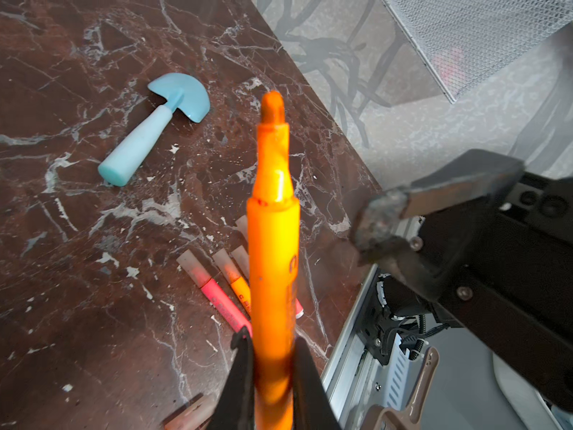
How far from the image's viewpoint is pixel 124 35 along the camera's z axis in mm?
304

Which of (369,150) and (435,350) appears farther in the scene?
(369,150)

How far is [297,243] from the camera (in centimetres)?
6.8

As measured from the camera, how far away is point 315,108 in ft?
1.782

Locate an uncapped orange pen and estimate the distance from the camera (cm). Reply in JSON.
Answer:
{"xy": [273, 239], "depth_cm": 6.3}

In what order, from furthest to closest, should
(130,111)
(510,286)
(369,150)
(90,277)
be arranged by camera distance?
1. (369,150)
2. (130,111)
3. (90,277)
4. (510,286)

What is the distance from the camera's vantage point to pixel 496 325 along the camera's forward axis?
105 mm

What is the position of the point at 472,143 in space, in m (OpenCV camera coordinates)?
(0.394, -0.143, 0.531)

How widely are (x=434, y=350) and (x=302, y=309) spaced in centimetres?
19.3

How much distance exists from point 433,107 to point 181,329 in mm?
611

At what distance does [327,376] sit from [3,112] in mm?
410

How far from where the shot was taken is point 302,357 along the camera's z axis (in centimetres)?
7.5

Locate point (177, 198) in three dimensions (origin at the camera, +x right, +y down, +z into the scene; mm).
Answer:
(-123, -17, 264)

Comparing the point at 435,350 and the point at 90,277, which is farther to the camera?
the point at 435,350

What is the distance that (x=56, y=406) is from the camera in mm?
156

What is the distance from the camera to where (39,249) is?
179 millimetres

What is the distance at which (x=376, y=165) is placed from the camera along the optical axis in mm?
650

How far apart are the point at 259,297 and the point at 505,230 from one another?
0.374 feet
